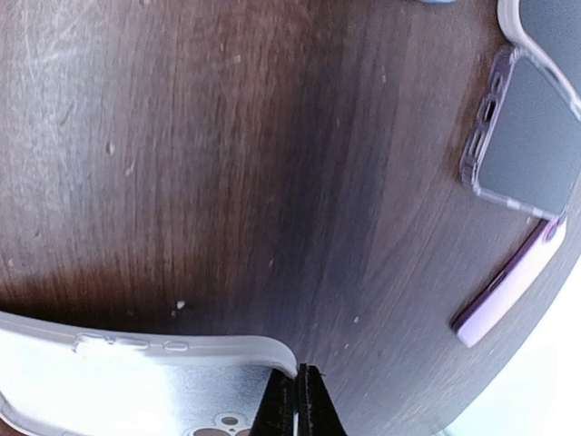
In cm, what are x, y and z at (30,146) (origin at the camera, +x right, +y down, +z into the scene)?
(-7.8, -2.0, 6.6)

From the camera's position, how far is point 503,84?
0.105 m

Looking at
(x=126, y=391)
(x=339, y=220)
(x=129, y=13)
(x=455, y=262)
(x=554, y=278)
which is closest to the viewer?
(x=129, y=13)

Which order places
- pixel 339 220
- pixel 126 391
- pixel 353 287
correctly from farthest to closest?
pixel 353 287, pixel 339 220, pixel 126 391

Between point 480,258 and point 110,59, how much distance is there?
215 mm

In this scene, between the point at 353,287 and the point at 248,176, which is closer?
the point at 248,176

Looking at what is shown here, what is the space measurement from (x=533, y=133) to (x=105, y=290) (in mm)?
210

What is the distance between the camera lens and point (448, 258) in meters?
0.159

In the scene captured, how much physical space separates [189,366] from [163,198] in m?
0.051

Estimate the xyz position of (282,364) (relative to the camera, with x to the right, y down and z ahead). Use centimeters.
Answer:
(-0.4, 4.3, 8.2)

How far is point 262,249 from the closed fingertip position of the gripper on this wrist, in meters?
0.049

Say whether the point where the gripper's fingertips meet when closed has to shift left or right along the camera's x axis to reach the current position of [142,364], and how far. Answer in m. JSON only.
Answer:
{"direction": "left", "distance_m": 0.048}

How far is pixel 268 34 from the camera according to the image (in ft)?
0.252

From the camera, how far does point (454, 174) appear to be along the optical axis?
12.9 cm

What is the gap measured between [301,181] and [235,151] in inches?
0.99

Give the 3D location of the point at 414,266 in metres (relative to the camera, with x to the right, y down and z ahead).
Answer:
(0.061, 0.026, 0.149)

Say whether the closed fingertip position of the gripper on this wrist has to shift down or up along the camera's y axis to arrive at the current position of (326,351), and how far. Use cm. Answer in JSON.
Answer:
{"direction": "down", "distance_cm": 2.0}

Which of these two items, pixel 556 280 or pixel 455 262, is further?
pixel 556 280

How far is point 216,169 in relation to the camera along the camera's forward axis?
0.300 ft

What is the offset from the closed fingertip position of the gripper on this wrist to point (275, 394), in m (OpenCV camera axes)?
(-0.007, -0.005, -0.017)

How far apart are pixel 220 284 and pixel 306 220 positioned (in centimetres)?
4.1

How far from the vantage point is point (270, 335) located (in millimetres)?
137

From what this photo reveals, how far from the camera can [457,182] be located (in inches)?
5.18

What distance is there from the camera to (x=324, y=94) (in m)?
0.091

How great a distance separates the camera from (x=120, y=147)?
7.7 cm

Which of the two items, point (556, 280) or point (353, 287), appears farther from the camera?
point (556, 280)

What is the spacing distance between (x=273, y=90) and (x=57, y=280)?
0.328ft
